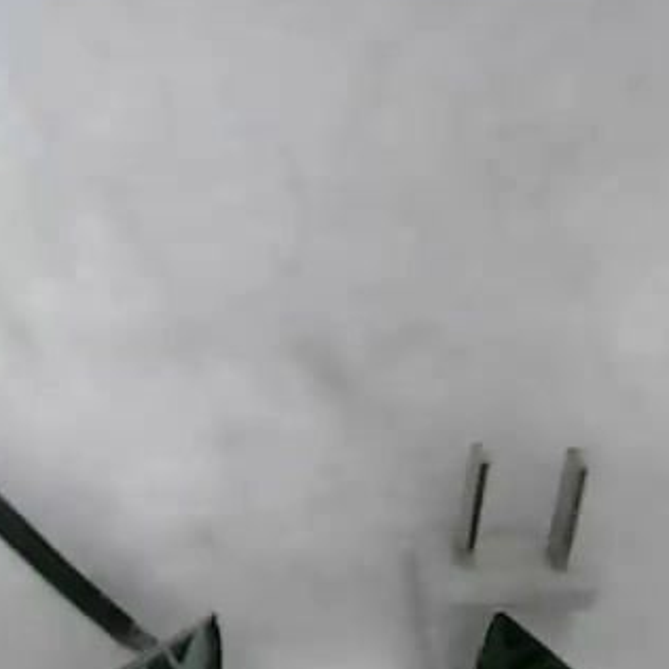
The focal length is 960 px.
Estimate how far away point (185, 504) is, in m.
0.128
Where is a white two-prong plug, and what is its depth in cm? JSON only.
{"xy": [479, 574], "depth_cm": 13.4}
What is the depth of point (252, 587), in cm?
13.5
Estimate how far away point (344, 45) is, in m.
0.102
